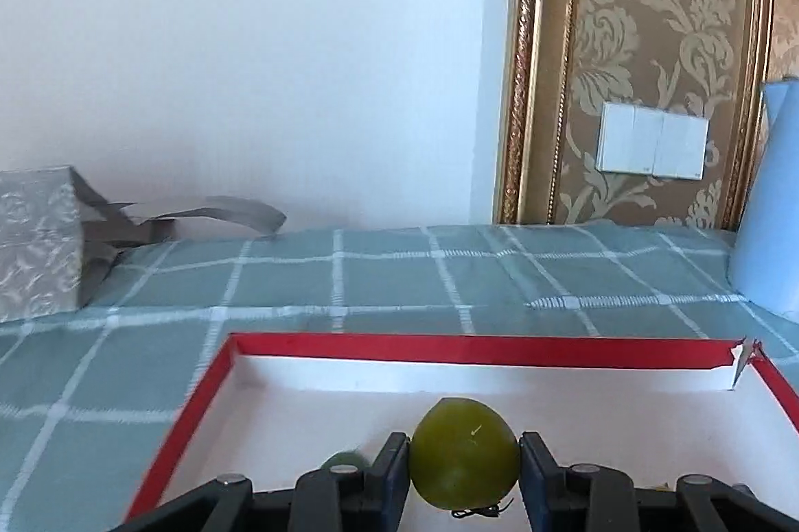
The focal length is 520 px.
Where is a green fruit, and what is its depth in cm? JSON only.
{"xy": [463, 452], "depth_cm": 13.3}
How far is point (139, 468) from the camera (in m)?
0.213
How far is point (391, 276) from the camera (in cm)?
41.9
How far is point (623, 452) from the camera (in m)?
0.249
